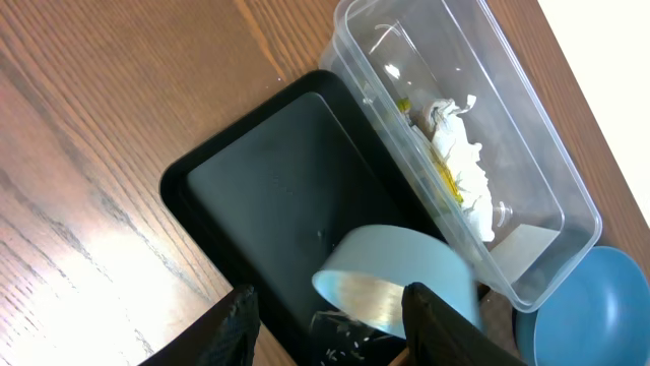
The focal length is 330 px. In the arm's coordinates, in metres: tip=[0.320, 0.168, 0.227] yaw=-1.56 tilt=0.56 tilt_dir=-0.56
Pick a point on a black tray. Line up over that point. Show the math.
Black tray: pixel (291, 179)
Going straight down, the gripper lands at: (248, 220)
Gap right in the picture ≈ 0.042 m
Gap up in the picture ≈ 0.041 m
Picture right, in the arm's axes = (cos(yaw), sin(yaw)) = (cos(-1.56), sin(-1.56)) = (0.011, -1.000)
Picture up, in the arm's axes = (-sin(yaw), cos(yaw)) = (1.000, 0.011)
Move = gap right · picture right + gap up · picture up = 0.042 · (0.011, -1.000) + 0.041 · (1.000, 0.011) = (0.041, -0.042) m
Goal = tip + move = (0.320, 0.168) + (0.041, -0.042) = (0.361, 0.126) m
Distance to move = √(0.041² + (-0.042)²) = 0.059 m
Lined up before moving (within 0.02 m)? 0.059 ≥ 0.02, so no
